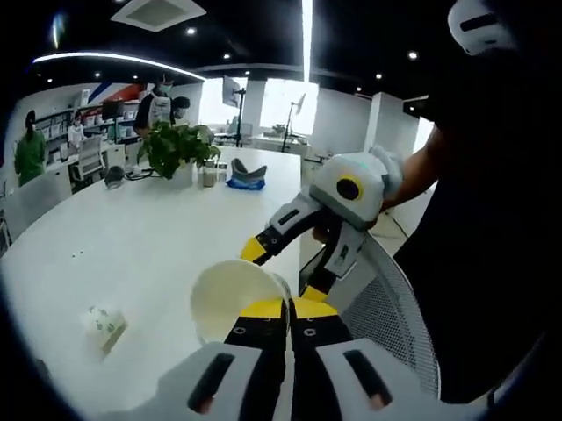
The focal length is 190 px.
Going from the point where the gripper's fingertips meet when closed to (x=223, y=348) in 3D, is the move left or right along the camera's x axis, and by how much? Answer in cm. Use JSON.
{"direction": "left", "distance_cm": 2.0}

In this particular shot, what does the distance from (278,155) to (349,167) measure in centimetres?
165.1

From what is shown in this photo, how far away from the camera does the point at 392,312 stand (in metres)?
0.192

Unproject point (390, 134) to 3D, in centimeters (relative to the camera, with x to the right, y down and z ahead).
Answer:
(284.5, -204.4, 415.2)

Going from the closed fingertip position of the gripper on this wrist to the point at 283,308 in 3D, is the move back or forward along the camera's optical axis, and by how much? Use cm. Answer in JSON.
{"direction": "back", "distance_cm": 2.9}

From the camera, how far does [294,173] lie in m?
1.207

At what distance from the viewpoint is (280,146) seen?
10.872 ft

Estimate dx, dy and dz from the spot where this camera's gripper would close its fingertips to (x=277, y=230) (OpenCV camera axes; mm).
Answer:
(-5, -30, 62)

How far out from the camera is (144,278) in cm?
29.3

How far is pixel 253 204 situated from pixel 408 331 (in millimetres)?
628

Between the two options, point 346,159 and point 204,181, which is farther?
point 204,181

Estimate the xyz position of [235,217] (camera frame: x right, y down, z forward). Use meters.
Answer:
(-0.161, 0.023, 0.590)

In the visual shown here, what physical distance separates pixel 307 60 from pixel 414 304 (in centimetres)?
417.2

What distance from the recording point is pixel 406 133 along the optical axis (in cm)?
407.0

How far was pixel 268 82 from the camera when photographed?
15.731 feet

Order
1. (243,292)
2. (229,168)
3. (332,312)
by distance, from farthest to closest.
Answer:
1. (229,168)
2. (243,292)
3. (332,312)

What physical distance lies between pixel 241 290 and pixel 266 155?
1.660 meters

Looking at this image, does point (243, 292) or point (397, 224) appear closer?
point (243, 292)

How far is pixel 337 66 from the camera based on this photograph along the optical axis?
346.3cm

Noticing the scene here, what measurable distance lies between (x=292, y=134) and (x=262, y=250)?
3.228m

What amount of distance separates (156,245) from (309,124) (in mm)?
5623

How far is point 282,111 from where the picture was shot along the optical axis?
16.799ft

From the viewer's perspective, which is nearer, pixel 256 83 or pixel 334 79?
pixel 334 79

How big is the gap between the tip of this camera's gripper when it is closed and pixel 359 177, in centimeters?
10.8

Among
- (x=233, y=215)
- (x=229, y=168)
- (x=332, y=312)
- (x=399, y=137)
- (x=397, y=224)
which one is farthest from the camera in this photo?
(x=399, y=137)

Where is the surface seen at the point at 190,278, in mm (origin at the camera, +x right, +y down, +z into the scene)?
(-198, 144, 335)

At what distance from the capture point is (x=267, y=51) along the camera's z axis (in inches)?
127.96
